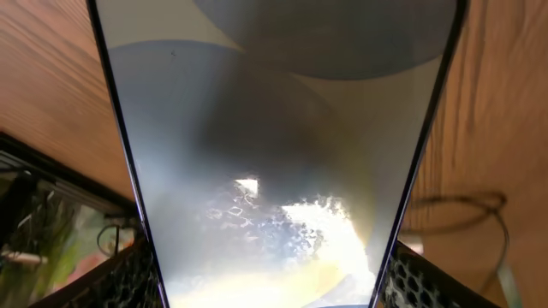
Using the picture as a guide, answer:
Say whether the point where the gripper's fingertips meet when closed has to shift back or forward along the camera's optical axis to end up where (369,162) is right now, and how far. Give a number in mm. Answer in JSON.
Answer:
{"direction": "back", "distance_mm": 17}

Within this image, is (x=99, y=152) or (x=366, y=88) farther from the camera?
(x=99, y=152)

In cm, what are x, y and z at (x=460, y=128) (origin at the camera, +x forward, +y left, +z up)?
(25.8, -17.3, 2.4)

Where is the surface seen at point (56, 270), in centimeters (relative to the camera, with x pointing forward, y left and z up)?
(128.2, 101.5, -54.2)

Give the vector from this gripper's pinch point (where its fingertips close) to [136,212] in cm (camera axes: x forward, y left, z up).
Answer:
(38.9, 24.1, -6.8)

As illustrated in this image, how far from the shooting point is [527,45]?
0.181 meters

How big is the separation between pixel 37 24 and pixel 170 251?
0.684 feet

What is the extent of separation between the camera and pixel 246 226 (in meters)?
0.085

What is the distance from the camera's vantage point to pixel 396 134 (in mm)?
74

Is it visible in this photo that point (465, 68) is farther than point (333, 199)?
Yes

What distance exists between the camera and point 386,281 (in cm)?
9.3

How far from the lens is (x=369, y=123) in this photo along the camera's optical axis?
7.4cm

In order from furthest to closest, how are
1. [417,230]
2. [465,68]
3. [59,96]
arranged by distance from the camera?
[417,230]
[59,96]
[465,68]

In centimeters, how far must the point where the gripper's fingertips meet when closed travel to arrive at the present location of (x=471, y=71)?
20.3

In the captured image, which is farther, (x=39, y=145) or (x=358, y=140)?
(x=39, y=145)

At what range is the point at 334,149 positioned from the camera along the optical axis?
0.250 ft

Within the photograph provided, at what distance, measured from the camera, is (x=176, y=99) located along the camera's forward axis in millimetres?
69

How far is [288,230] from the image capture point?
8.6 centimetres

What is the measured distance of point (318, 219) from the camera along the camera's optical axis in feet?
0.277

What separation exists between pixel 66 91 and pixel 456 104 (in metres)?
0.343

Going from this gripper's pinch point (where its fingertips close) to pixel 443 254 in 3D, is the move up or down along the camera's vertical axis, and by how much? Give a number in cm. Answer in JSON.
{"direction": "down", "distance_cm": 20.9}

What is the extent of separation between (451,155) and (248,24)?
1.007 ft

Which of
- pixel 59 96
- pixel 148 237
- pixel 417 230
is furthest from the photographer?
pixel 417 230

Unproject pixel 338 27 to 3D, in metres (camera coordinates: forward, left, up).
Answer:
(0.063, -0.015, 0.029)

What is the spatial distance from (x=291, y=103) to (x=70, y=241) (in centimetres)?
168.6

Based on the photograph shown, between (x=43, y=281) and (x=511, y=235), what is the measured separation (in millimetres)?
1715

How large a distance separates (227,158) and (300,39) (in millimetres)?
36
